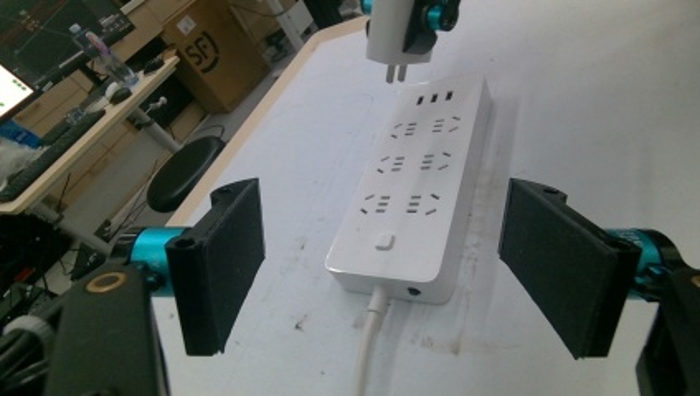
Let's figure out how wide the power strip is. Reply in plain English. Roughly 8.9 centimetres.
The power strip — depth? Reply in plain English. Roughly 24.1 centimetres.
